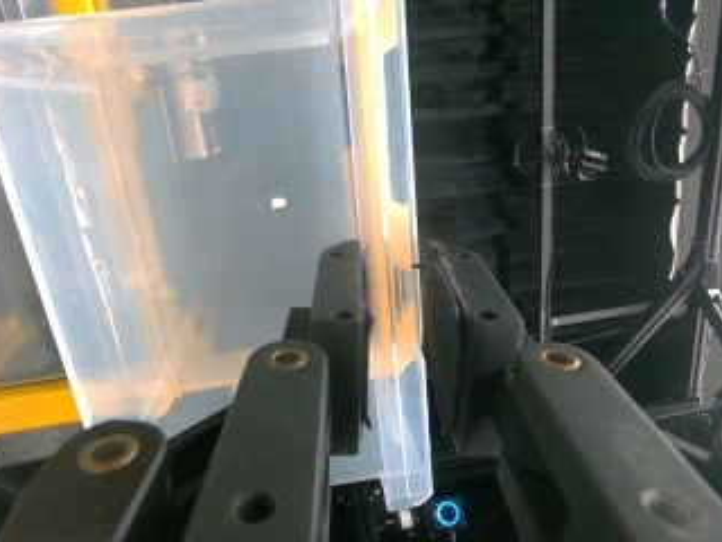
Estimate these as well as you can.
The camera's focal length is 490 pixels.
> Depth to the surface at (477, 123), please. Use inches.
roughly 78.2 inches
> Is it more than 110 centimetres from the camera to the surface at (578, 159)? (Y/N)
Y
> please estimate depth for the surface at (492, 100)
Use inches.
roughly 77.4 inches
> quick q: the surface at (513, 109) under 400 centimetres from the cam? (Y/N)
Y
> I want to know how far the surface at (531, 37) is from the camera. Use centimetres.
roughly 192.1 centimetres
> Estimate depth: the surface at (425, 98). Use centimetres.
roughly 193.2 centimetres
